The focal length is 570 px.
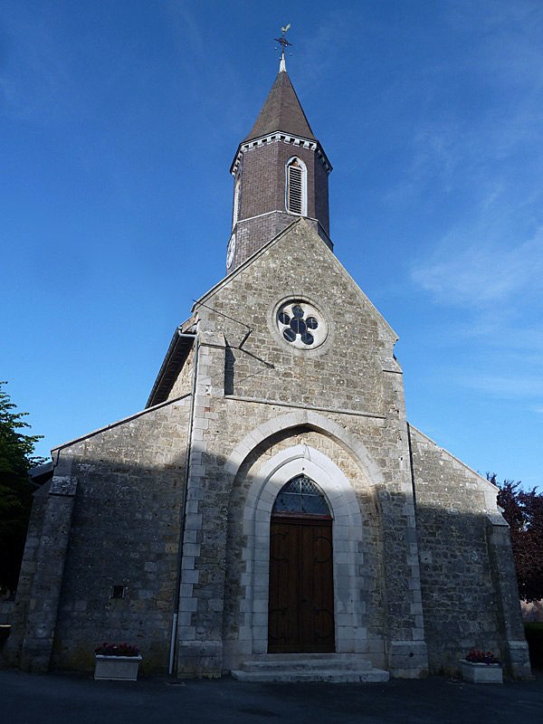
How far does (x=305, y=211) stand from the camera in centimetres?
1794

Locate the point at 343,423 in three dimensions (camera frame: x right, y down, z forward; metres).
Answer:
(1.70, 1.45, 13.52)

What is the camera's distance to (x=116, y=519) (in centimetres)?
1133

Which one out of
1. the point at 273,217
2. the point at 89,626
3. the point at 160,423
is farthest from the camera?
the point at 273,217

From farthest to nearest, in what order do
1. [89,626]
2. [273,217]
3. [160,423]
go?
[273,217]
[160,423]
[89,626]

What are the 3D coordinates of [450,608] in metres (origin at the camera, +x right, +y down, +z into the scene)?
(4.02, 5.55, 12.85)

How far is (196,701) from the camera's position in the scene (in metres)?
8.16

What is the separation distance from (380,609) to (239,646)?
322 cm

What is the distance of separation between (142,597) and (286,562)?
3085 mm

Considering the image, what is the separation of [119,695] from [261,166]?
50.6ft

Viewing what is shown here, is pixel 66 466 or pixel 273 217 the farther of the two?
pixel 273 217

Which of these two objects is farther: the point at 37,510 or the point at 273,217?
the point at 273,217

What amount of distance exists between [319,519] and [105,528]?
4.61 metres

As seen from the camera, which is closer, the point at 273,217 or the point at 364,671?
the point at 364,671

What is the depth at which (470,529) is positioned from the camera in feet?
45.1

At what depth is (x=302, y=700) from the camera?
28.8ft

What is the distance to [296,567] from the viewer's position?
40.3ft

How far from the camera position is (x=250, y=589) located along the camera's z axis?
11570 millimetres

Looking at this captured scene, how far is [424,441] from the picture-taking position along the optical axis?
14391 millimetres

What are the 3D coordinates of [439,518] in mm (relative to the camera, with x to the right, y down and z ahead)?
(4014, 3733, 13648)

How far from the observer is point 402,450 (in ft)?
45.1

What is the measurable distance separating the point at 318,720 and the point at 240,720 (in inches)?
42.7

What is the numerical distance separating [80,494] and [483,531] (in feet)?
30.9
